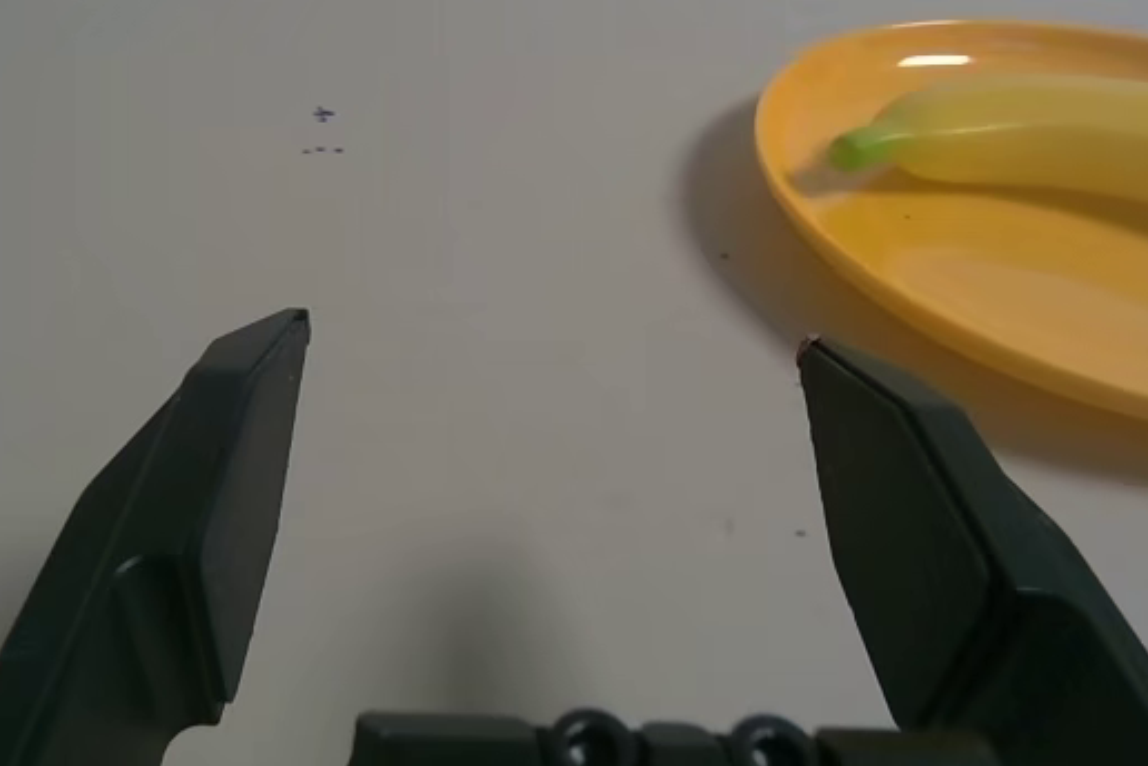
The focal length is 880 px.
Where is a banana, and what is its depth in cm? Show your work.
Position in the image: (1064, 132)
Opposite edges: (1010, 186), (1024, 76)
Size in pixels = sqrt((1024 - 1010)^2 + (186 - 76)^2) = 111 px
Actual size ≈ 3.1 cm
Depth = focal length * actual size / size in pixels = 880 * 3.1 / 111 = 24.6 cm
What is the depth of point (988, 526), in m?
0.083
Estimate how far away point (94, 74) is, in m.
0.316
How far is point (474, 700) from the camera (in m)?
0.143
